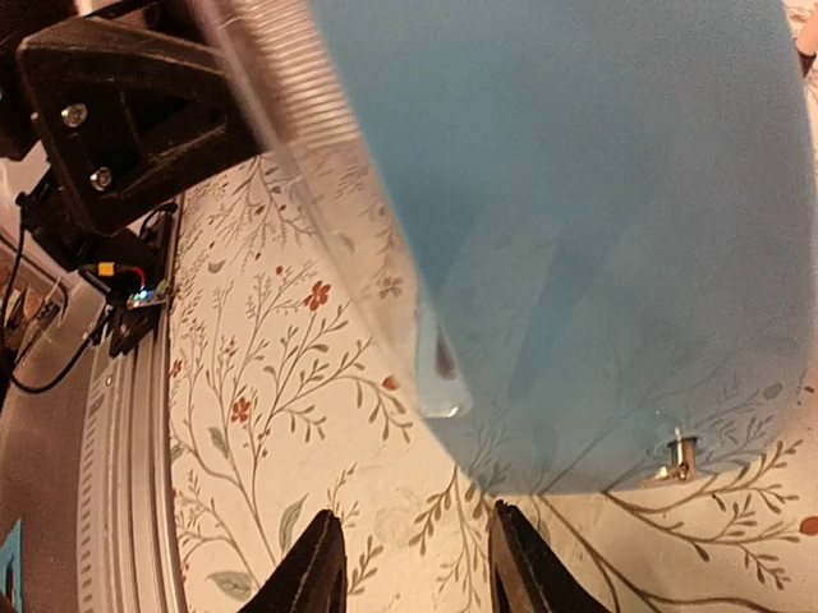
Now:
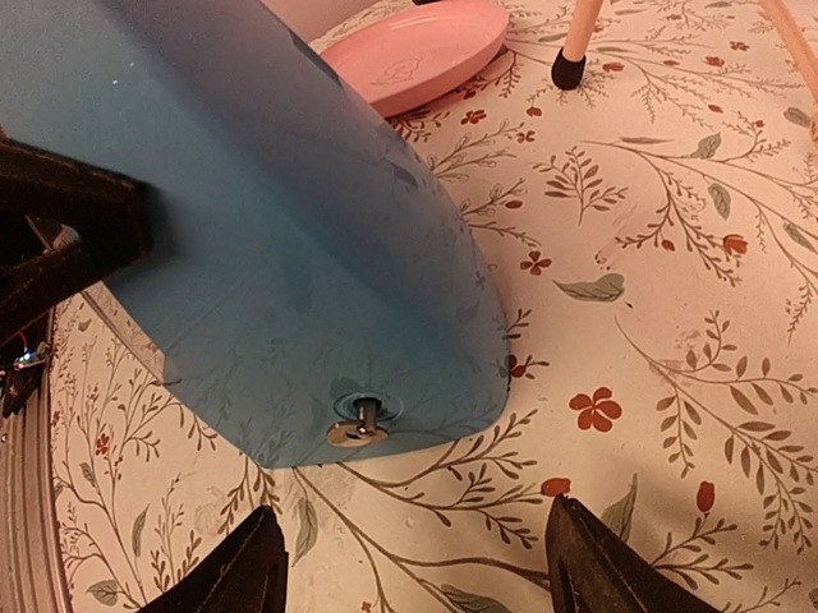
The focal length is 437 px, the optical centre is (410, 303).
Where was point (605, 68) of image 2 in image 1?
out of view
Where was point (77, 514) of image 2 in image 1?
[200, 485]
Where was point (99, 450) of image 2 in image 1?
[235, 416]
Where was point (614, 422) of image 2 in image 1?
out of view
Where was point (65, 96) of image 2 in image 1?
moved
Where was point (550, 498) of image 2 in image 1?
[806, 537]
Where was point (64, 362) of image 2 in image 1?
[189, 305]
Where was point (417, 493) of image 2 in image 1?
[676, 522]
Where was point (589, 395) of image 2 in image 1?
out of view
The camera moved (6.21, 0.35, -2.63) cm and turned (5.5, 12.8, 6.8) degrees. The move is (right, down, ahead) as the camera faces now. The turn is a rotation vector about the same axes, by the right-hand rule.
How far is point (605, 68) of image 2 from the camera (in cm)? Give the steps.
Match in image 1: out of view, so can't triangulate
Depth by eye ≈ 24.3 cm
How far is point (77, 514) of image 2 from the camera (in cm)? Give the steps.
Match in image 1: (200, 485)
Lens distortion: too large to triangulate
Depth by eye ≈ 19.1 cm
